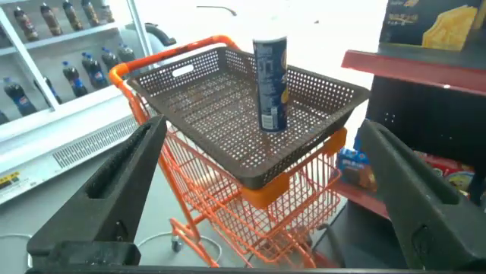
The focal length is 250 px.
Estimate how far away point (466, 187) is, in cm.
68.7
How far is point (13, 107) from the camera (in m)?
1.421
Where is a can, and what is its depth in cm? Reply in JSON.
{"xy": [270, 49], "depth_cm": 43.9}
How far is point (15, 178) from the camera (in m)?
1.542
